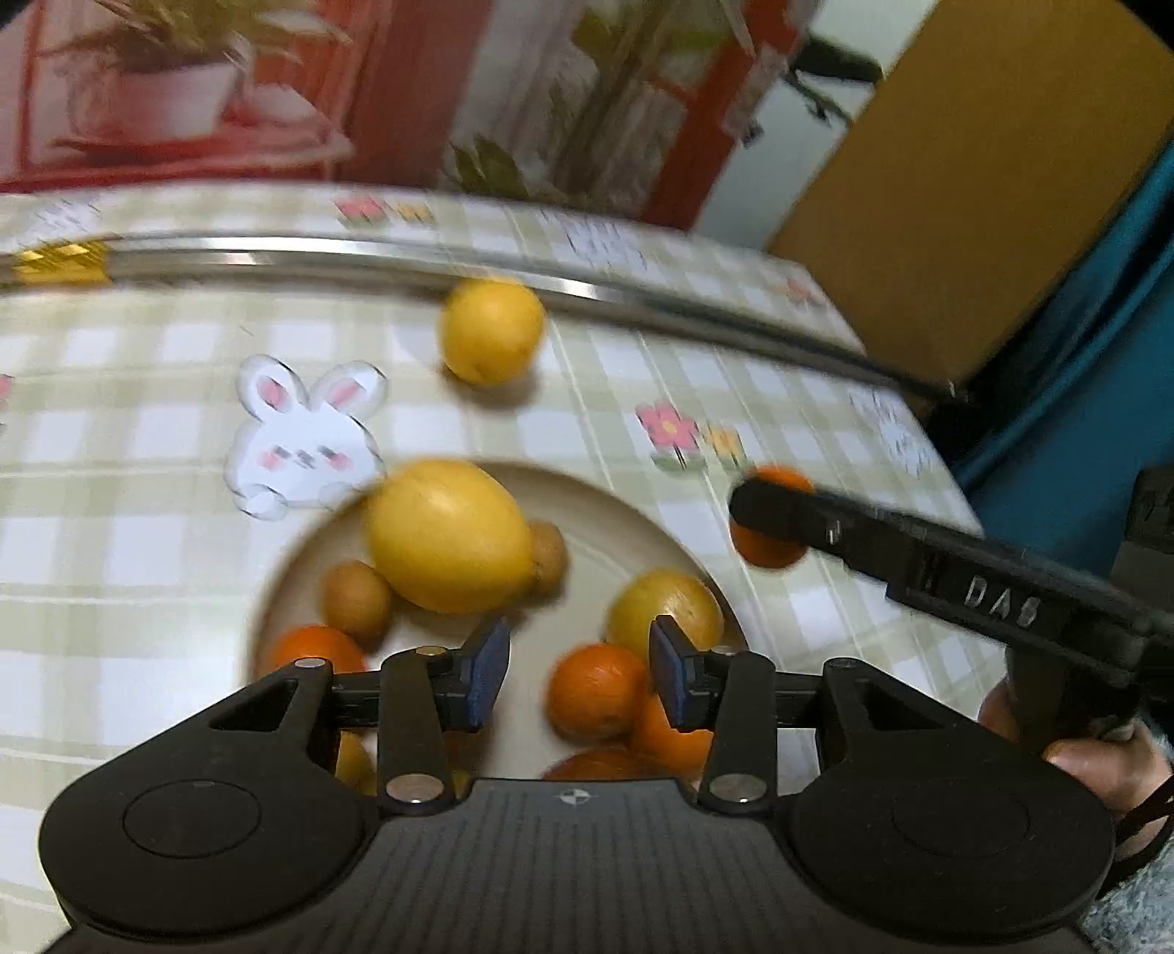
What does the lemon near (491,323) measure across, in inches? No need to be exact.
2 inches
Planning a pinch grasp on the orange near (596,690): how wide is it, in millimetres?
31 millimetres
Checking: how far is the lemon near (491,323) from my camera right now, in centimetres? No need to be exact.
25 centimetres
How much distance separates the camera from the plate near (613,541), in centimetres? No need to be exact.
24 centimetres
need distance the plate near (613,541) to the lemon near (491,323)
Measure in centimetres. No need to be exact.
12 centimetres
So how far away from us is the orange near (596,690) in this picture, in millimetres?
171 millimetres
